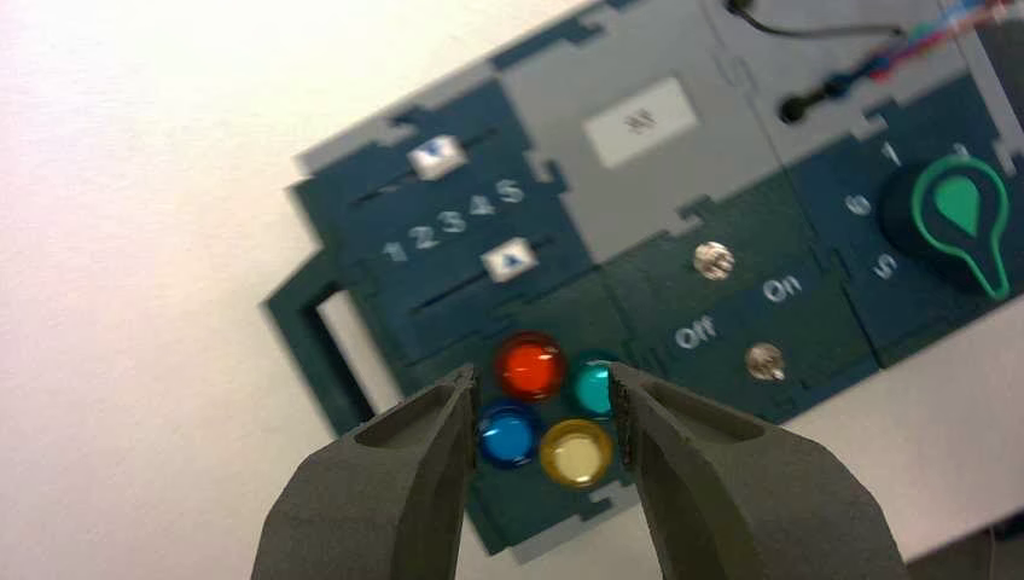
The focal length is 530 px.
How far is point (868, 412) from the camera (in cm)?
33.4
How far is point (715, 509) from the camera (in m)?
0.08
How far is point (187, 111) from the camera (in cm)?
31.5
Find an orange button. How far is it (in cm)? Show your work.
Location: (531, 361)
Endpoints: (517, 335), (545, 398)
Span in pixels = √((545 − 517)² + (398 − 335)²) = 69 px
Physical span ≈ 3.1 cm
Depth = focal length × physical span / span in pixels = 530 × 3.1 / 69 = 23.8 cm
